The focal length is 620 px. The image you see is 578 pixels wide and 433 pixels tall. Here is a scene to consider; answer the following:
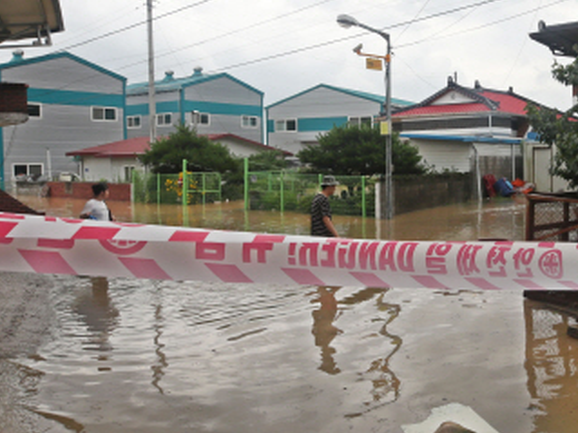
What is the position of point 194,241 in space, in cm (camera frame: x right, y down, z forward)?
(-49, 13, 322)

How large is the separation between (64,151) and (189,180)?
1902 cm

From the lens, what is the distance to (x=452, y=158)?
25796 millimetres

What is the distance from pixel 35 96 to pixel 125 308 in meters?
34.3

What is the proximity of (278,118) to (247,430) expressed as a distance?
46123 millimetres

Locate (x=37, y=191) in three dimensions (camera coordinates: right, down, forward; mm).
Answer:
(-13317, -1366, 32184)

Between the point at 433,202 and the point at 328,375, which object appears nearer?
the point at 328,375

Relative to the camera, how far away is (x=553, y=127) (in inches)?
313

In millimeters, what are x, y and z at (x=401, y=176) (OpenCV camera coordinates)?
(3525, -1283, 19505)

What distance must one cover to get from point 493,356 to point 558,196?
2820 millimetres

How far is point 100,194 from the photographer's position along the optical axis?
8213 mm

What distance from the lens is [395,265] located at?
3.35m

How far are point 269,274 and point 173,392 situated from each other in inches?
85.7

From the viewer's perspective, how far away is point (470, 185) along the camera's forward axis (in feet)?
79.7

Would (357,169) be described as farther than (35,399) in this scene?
Yes

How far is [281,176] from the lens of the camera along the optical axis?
20.8m

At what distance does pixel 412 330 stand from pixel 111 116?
38028 millimetres

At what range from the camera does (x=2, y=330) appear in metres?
6.73

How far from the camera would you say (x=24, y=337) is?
21.3ft

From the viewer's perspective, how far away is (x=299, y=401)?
4.77 meters

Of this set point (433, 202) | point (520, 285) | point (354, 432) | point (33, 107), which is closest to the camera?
point (520, 285)

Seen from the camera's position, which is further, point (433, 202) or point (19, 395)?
point (433, 202)

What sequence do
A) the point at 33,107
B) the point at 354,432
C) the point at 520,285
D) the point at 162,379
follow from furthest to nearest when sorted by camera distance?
the point at 33,107 > the point at 162,379 > the point at 354,432 > the point at 520,285
